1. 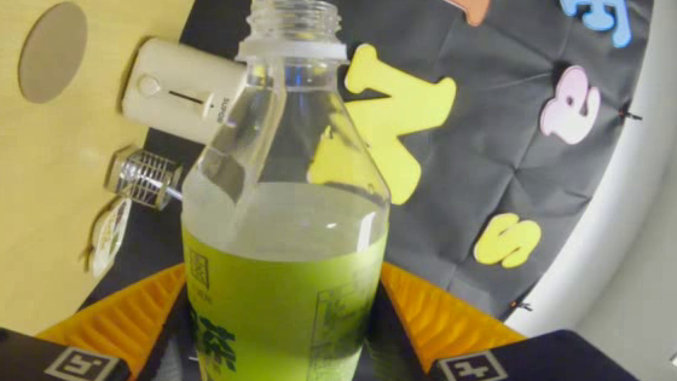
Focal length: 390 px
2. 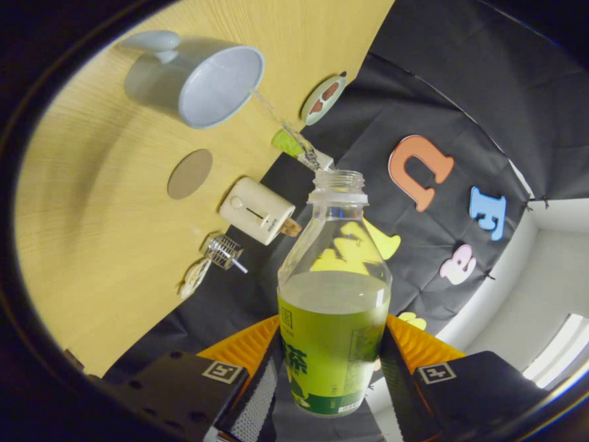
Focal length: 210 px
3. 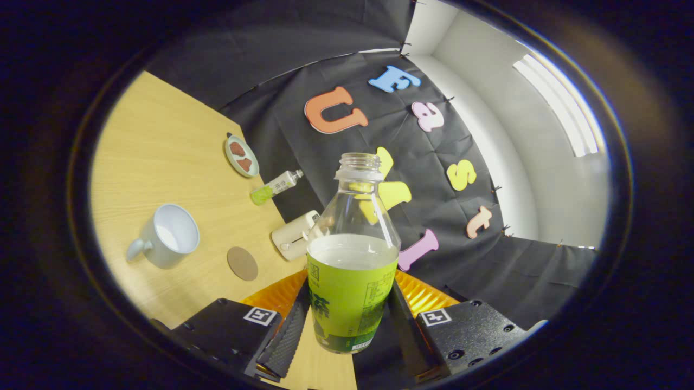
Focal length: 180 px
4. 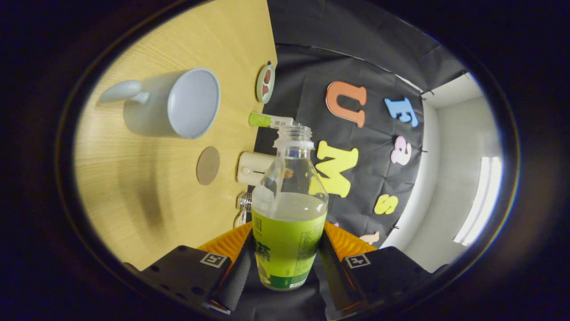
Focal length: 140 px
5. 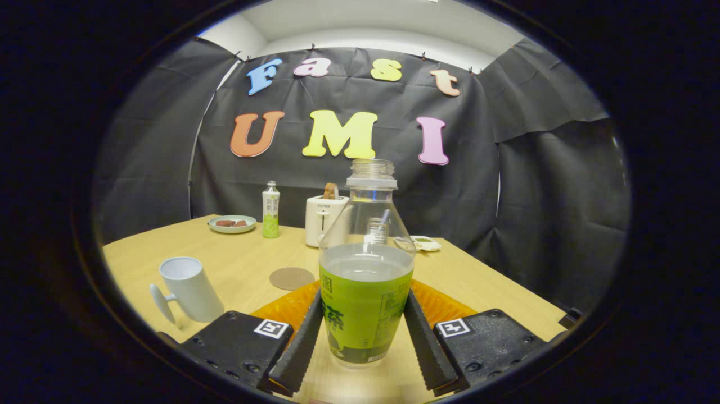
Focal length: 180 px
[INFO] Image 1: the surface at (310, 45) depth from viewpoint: 8.9 centimeters
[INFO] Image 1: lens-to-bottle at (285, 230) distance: 9.0 centimeters
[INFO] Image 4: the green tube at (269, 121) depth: 51.7 centimeters
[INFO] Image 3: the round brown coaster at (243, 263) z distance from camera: 34.4 centimeters
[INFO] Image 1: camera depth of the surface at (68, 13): 24.9 centimeters
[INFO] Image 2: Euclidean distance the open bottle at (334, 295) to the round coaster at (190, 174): 34.1 centimeters
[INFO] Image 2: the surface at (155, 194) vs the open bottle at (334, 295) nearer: the open bottle at (334, 295)
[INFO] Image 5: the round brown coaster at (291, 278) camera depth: 31.6 centimeters
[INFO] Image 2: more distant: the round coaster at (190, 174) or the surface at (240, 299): the surface at (240, 299)
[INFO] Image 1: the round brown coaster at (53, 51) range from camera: 25.6 centimeters
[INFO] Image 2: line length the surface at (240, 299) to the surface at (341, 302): 93.1 centimeters
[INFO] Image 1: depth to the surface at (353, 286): 10.2 centimeters
